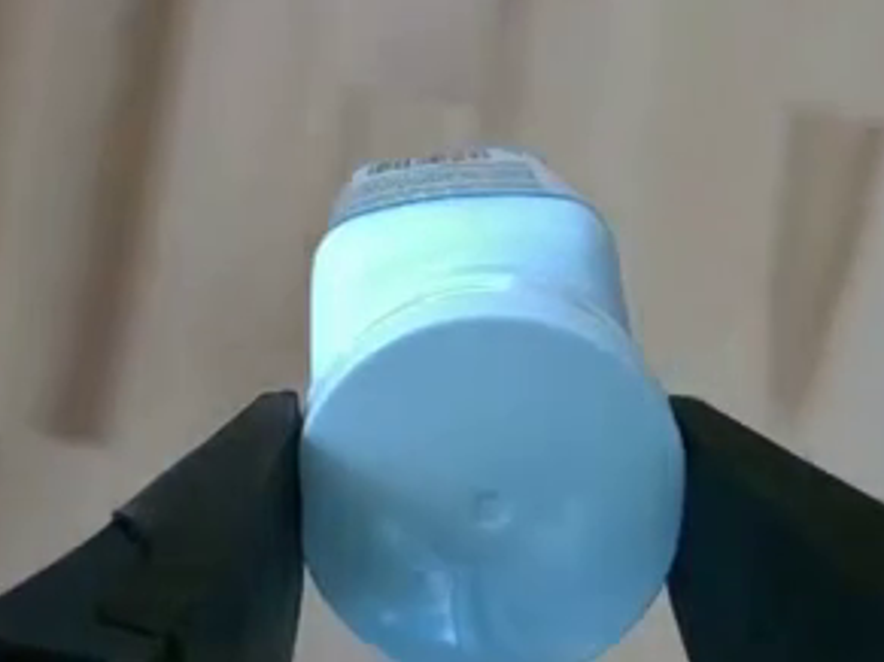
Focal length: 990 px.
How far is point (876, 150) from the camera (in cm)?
29.7
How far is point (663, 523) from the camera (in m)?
0.095
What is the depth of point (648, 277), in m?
0.293
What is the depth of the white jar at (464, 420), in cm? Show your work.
True span ≈ 3.5 cm
Endpoints: (305, 428), (669, 410)
Apparent span = √((669 - 305)² + (428 - 410)²) = 364 px
Distance from the camera = focal length × true span / apparent span = 990 × 3.5 / 364 = 9.5 cm
